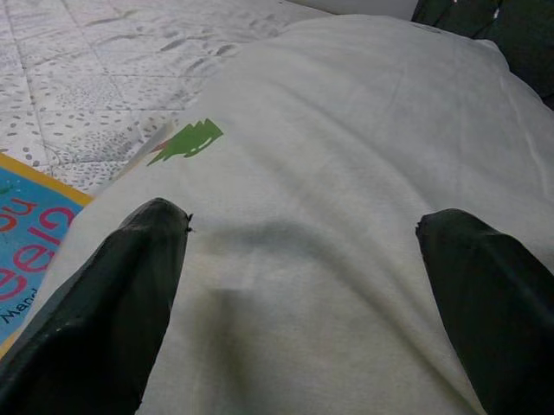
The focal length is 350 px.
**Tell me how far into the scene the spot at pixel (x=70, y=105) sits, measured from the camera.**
The depth is 42.2 cm.

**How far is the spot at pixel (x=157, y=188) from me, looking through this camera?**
Approximately 15.5 cm.

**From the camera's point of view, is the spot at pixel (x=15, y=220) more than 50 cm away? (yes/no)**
No.

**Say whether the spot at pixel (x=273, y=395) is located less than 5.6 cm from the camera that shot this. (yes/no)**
No.

